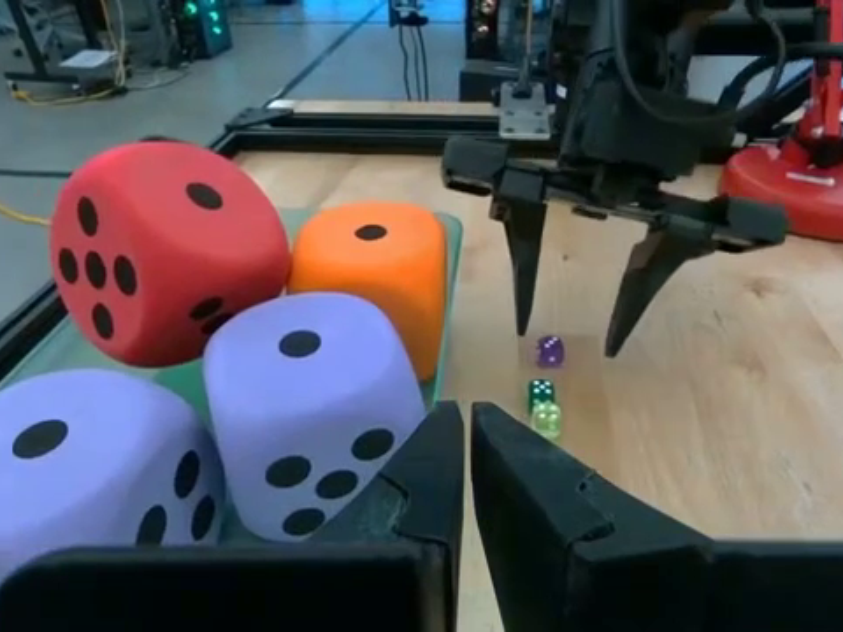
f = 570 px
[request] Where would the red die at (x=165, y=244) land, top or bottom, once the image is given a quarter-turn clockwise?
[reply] top
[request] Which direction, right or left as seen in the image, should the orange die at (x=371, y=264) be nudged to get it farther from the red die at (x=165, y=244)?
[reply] right
